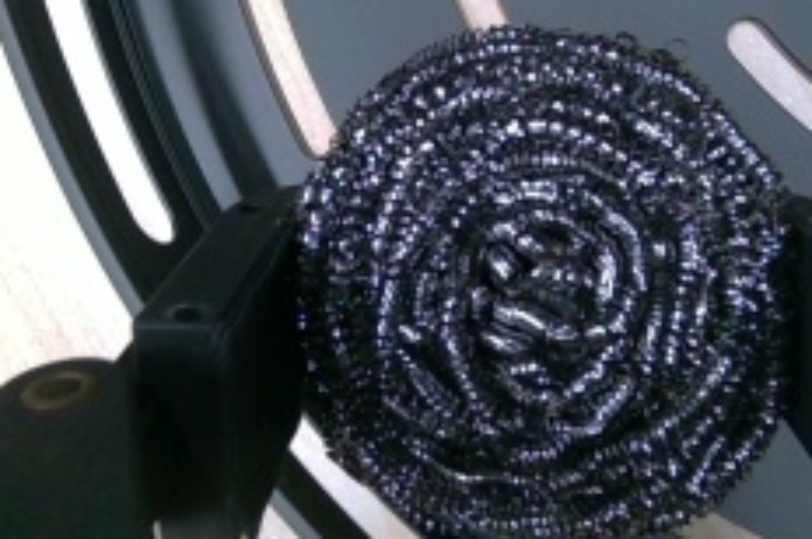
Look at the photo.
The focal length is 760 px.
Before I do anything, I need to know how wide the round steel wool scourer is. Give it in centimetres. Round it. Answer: 5 centimeters.
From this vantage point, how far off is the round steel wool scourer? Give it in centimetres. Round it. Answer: 8 centimeters.
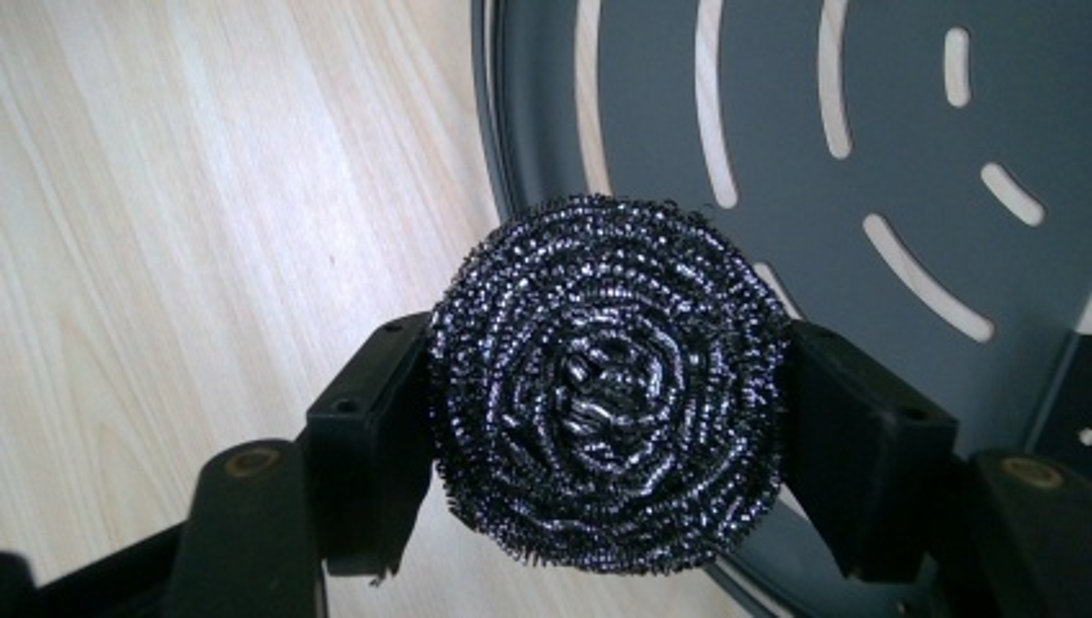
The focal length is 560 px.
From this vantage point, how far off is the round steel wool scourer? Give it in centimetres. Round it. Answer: 8 centimeters.
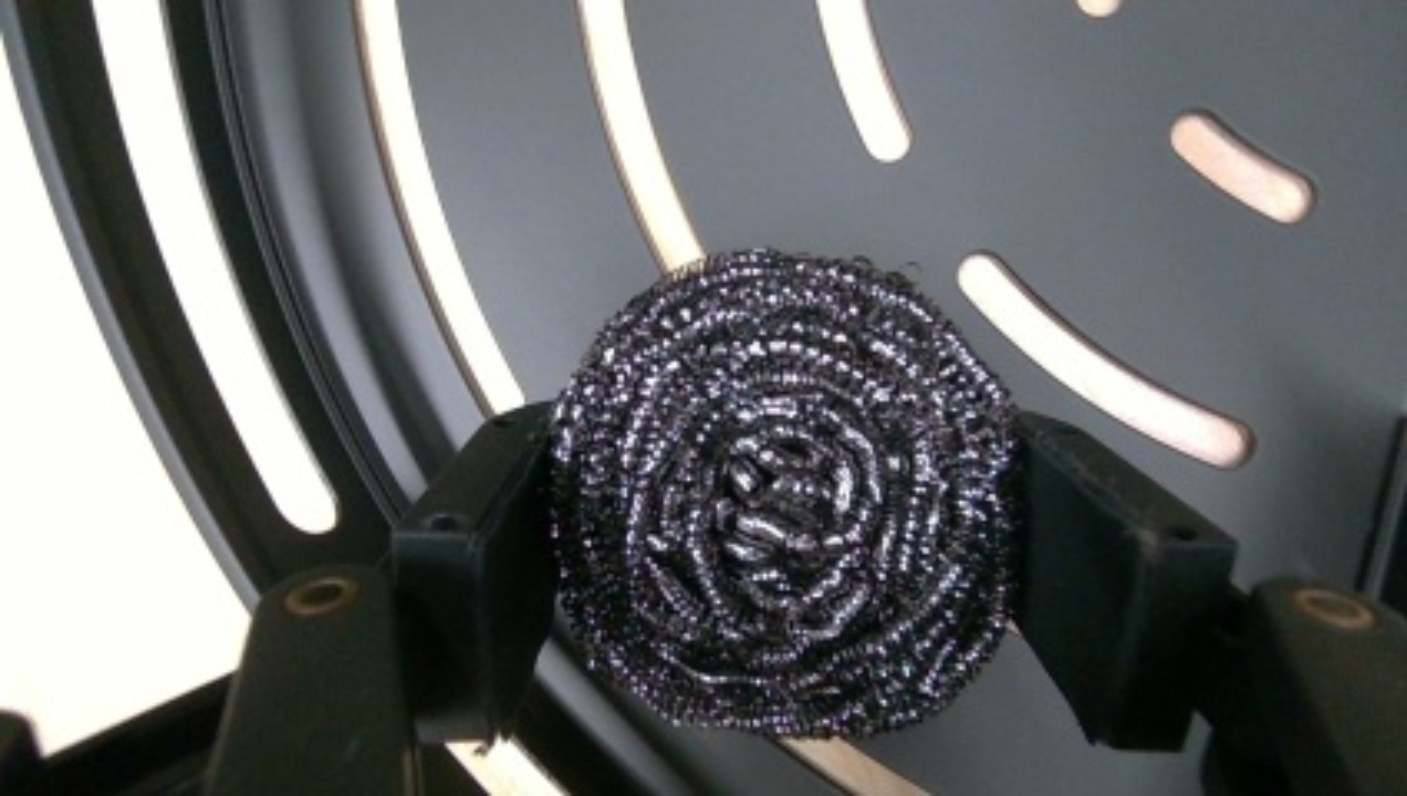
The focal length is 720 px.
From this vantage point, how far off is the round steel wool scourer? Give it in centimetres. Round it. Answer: 8 centimeters.
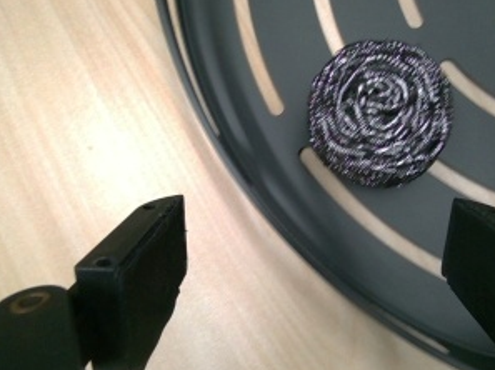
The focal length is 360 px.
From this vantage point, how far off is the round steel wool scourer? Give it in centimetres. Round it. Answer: 14 centimeters.
